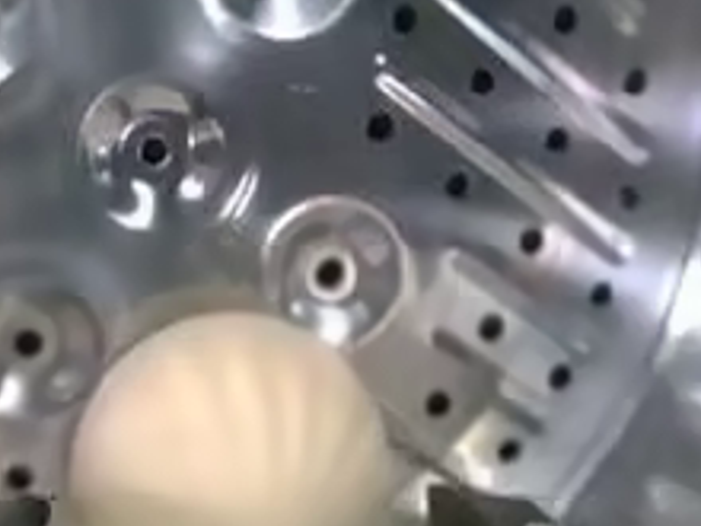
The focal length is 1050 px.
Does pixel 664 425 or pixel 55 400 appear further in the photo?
pixel 664 425

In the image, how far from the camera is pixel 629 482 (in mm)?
267

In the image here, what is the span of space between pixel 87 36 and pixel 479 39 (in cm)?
9.1

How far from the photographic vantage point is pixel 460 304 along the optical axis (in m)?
0.265

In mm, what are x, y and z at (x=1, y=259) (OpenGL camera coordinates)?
(-78, 1, -226)

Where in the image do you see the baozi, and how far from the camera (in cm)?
(221,451), 23.5 cm

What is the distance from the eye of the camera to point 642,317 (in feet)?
0.913

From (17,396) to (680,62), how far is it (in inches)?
7.02

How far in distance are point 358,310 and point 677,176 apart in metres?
0.087

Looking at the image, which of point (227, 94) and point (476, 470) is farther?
point (476, 470)

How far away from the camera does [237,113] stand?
23.7 centimetres

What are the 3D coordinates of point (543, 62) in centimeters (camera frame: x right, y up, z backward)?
(4.5, 4.8, -25.9)

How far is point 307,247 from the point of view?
0.249 metres

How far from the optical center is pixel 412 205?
256mm

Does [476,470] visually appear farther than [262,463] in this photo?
Yes

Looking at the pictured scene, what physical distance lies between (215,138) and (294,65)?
0.080 ft

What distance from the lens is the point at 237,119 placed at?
23.8 cm

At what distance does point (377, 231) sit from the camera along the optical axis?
254 millimetres
